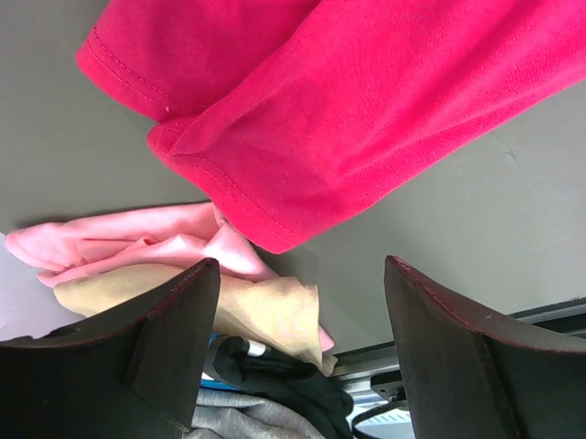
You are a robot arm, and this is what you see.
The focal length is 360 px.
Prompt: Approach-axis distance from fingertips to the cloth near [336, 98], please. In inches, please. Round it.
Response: Along where the gripper points, the separation between its tips and the cloth near [336, 98] is 2 in.

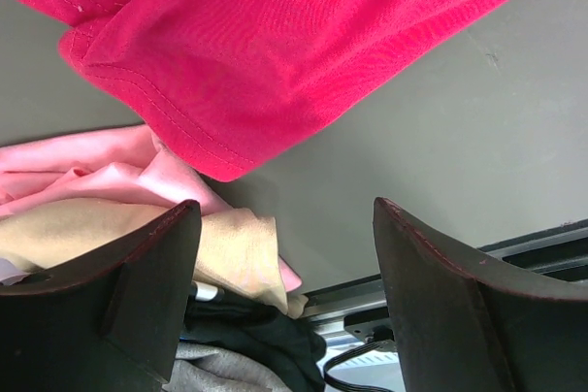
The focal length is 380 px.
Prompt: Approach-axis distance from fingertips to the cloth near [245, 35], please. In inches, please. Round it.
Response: Along where the gripper points, the separation between its tips and the cloth near [245, 35] is 2 in.

